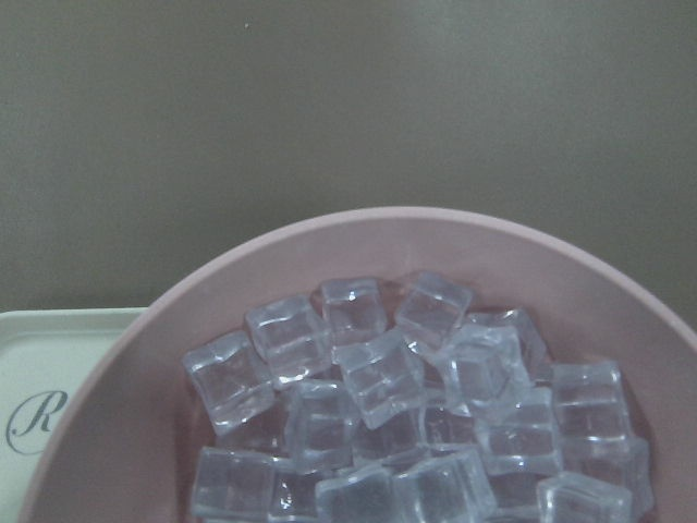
distance camera to the surface at (566, 497): 156 mm
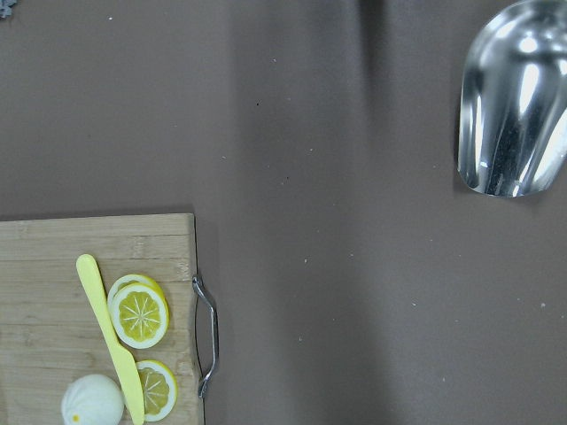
distance camera to the surface at (121, 64): 419 mm
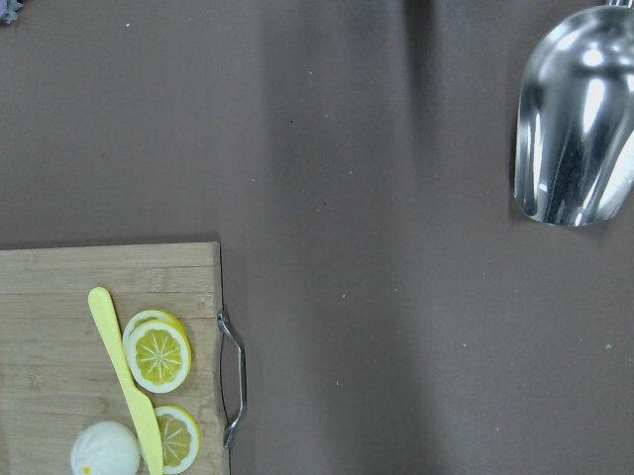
distance camera to the surface at (456, 75): 362 mm
